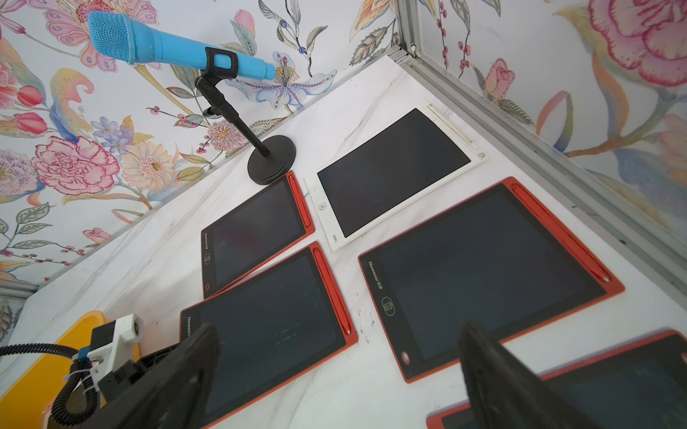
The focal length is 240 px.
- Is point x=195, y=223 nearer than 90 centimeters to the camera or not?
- yes
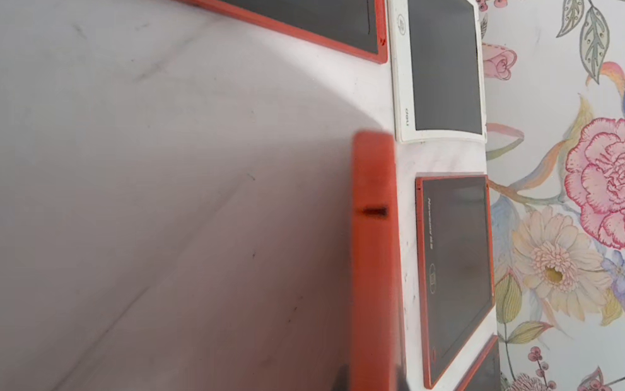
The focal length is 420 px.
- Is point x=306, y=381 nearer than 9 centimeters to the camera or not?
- no
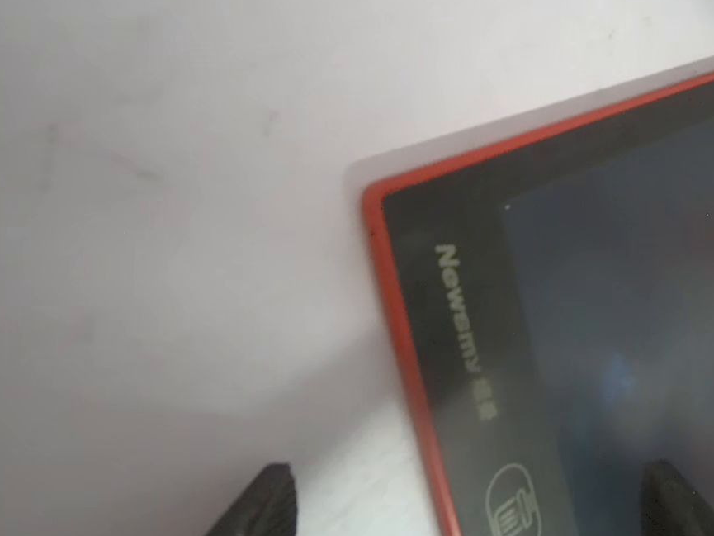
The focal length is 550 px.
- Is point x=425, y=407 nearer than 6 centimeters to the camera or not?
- no
